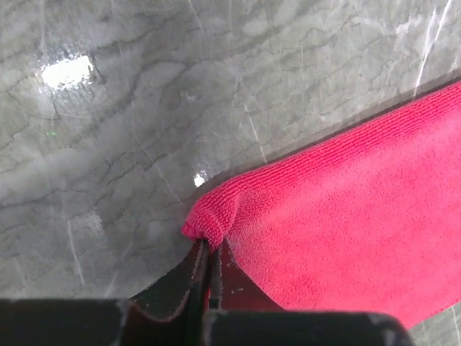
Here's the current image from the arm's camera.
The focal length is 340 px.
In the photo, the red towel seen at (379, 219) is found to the right of the gripper.
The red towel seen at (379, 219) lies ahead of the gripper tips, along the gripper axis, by 0.020 m.
